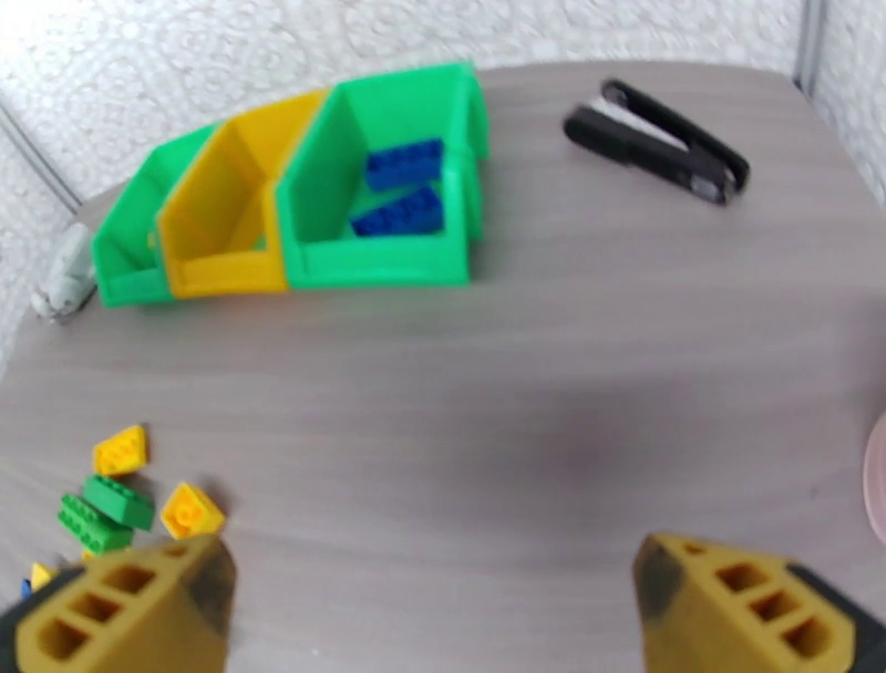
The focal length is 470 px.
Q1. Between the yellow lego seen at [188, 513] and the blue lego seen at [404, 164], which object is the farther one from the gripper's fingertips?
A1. the blue lego

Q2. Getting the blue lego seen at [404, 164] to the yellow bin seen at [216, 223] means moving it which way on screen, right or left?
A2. left

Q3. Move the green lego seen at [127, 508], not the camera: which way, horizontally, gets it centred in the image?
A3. right

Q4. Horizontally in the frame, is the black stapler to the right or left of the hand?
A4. right

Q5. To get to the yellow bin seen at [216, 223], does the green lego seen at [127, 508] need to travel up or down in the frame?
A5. up

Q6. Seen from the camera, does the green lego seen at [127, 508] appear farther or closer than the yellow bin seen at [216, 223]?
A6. closer

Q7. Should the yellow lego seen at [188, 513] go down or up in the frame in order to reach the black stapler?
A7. up

